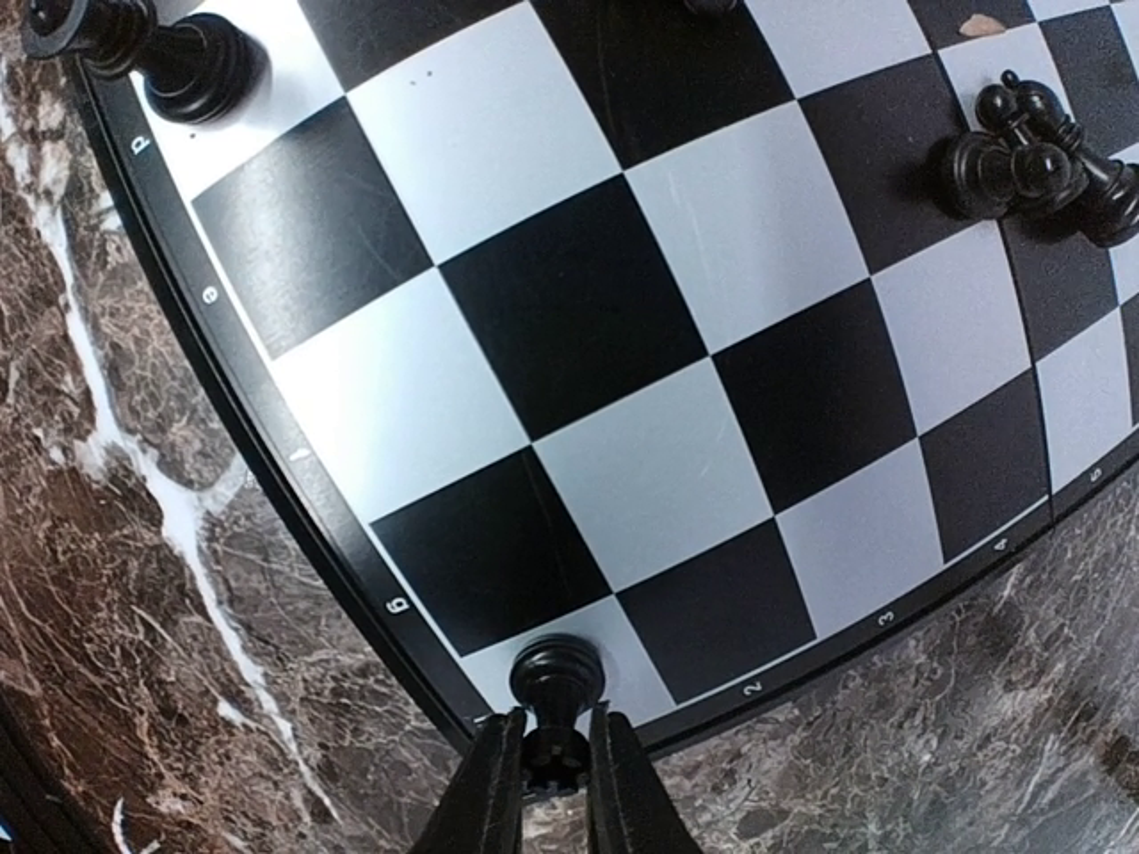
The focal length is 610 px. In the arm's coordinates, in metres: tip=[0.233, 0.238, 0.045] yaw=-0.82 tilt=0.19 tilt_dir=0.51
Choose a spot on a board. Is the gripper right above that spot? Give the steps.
Board: at (588, 321)
Going straight down, the gripper lands at: (553, 702)
Offset right in the picture ≈ 0.006 m
Offset up in the picture ≈ 0.067 m
Picture right, in the arm's axes = (cos(yaw), sin(yaw)) = (cos(-0.82), sin(-0.82)) = (0.682, -0.731)
Picture up, in the arm's axes = (-sin(yaw), cos(yaw)) = (0.731, 0.682)
Move = offset right × picture right + offset up × picture up = 0.006 × (0.682, -0.731) + 0.067 × (0.731, 0.682) = (0.053, 0.041) m
Target = tip + move = (0.233, 0.238) + (0.053, 0.041) = (0.286, 0.279) m
Distance to move = √(0.053² + 0.041²) = 0.067 m
Lined up (within 0.02 m)? 0.067 ≥ 0.02, so no
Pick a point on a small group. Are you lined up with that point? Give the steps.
Small group: at (1033, 161)
Going straight down, the gripper lands at: (553, 702)
Offset right in the picture ≈ 0.073 m
Offset up in the picture ≈ 0.096 m
Picture right, in the arm's axes = (cos(yaw), sin(yaw)) = (cos(-0.82), sin(-0.82)) = (0.682, -0.731)
Picture up, in the arm's axes = (-sin(yaw), cos(yaw)) = (0.731, 0.682)
Move = offset right × picture right + offset up × picture up = 0.073 × (0.682, -0.731) + 0.096 × (0.731, 0.682) = (0.120, 0.012) m
Target = tip + move = (0.233, 0.238) + (0.120, 0.012) = (0.353, 0.250) m
Distance to move = √(0.120² + 0.012²) = 0.121 m
Lined up (within 0.02 m)? 0.121 ≥ 0.02, so no
